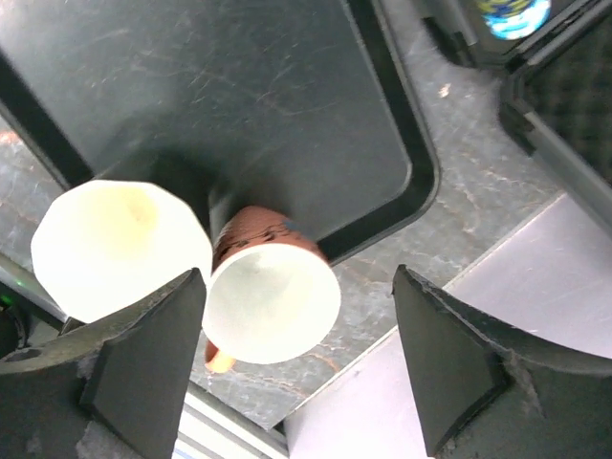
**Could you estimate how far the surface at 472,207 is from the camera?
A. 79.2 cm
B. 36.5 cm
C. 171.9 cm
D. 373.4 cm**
B

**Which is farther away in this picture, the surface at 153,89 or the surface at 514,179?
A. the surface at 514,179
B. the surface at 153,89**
A

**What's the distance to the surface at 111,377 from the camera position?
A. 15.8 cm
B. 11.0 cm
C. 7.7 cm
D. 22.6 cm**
C

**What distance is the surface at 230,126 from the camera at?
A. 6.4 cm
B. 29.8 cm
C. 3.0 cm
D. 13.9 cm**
B

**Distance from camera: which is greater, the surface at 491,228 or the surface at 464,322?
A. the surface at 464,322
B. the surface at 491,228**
B

